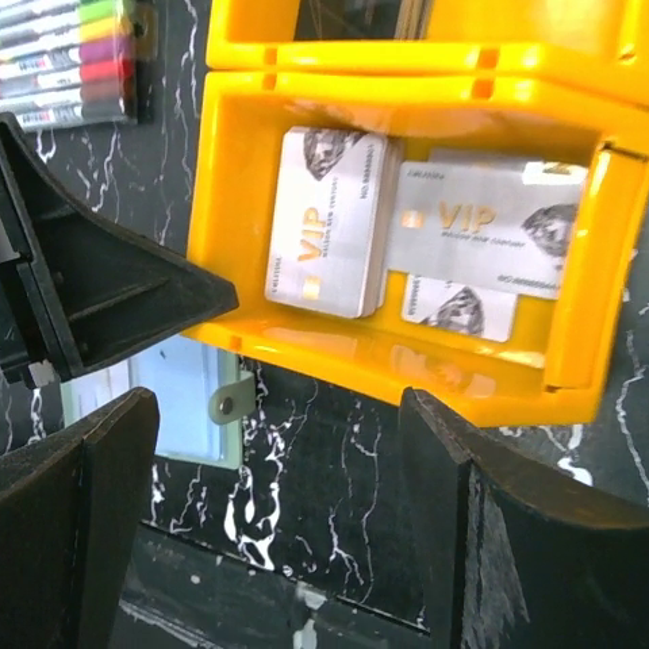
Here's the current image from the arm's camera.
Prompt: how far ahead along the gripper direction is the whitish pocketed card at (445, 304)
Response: 0.100 metres

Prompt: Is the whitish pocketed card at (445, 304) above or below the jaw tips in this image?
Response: Above

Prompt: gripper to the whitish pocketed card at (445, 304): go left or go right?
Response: Right

